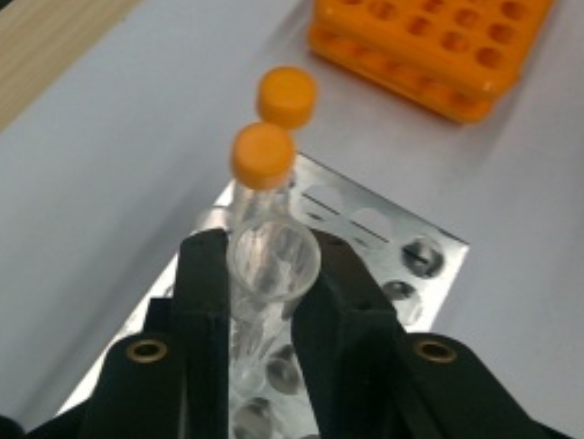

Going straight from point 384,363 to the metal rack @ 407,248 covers 14.4 centimeters.
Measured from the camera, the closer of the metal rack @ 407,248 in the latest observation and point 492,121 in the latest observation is the metal rack @ 407,248 in the latest observation.
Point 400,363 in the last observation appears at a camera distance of 7.3 centimeters.
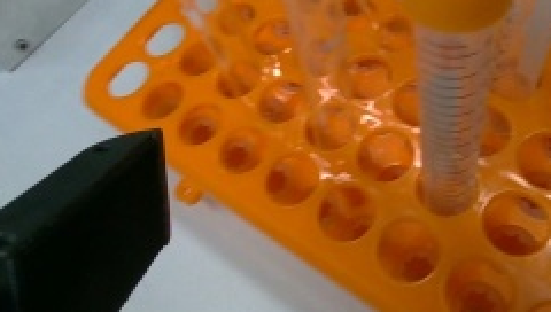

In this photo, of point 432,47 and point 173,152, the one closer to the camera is point 432,47.
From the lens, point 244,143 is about 18.2 centimeters away.
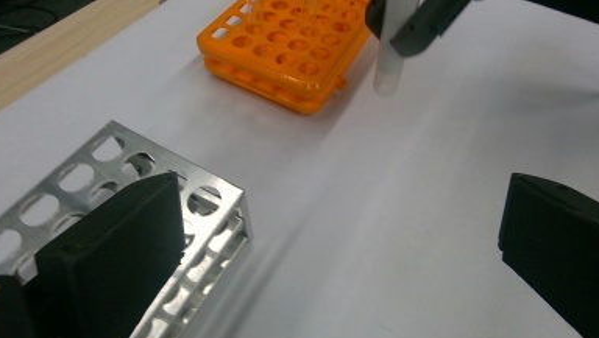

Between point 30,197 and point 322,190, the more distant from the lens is point 322,190.
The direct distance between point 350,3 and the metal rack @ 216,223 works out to 27.0 centimeters.
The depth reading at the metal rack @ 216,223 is 18.4 centimeters.
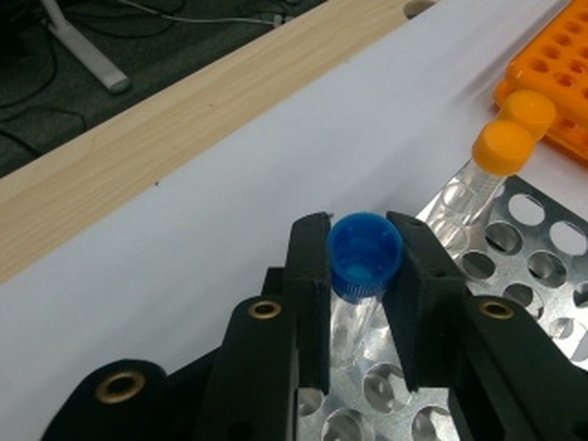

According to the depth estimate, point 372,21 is 42.2 centimeters from the camera.
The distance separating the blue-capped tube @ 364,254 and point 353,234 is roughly 0.6 centimeters.
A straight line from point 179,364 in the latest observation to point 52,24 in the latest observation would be 153.3 centimeters long.
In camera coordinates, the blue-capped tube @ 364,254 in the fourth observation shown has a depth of 9.8 centimeters.
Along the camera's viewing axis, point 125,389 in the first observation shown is 6.1 centimeters out.
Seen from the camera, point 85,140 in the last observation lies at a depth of 33.9 centimeters.
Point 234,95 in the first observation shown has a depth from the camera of 33.1 centimeters.
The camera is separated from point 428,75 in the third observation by 35.7 centimeters.
